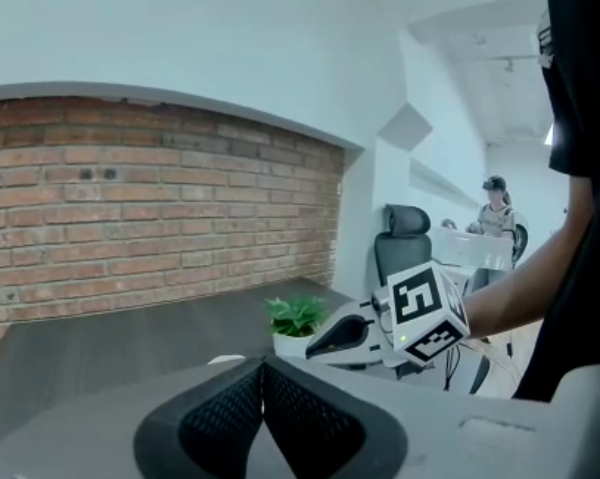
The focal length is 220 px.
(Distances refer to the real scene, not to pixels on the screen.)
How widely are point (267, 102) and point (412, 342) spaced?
0.754 m

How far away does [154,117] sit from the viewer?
0.551 m

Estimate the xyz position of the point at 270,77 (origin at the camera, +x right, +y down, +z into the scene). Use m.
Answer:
(-0.084, -0.551, 0.653)

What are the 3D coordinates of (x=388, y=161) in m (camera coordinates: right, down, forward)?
(0.469, -0.405, 1.118)

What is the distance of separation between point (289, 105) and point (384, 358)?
0.797 m

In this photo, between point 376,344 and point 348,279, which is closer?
point 376,344

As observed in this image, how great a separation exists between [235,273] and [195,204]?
1.038 feet

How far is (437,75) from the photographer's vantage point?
1.659m

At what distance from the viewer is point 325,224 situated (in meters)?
1.164

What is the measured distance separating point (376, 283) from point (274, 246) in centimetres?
60.6

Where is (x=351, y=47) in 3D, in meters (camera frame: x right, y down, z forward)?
(0.284, -0.937, 0.903)

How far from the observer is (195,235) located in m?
0.718

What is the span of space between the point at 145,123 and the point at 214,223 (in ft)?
1.346

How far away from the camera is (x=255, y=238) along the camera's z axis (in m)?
0.890

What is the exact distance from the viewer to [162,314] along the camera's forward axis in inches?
23.85

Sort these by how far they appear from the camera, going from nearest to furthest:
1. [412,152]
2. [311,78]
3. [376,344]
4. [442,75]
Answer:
[376,344] → [311,78] → [412,152] → [442,75]

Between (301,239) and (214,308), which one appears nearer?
(214,308)

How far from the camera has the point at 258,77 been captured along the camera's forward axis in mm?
624

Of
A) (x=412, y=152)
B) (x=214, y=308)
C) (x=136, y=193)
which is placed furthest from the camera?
(x=412, y=152)

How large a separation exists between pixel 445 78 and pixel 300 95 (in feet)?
7.181

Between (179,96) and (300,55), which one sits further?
(300,55)

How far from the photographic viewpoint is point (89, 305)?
0.499 m

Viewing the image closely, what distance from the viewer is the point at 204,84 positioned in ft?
1.704
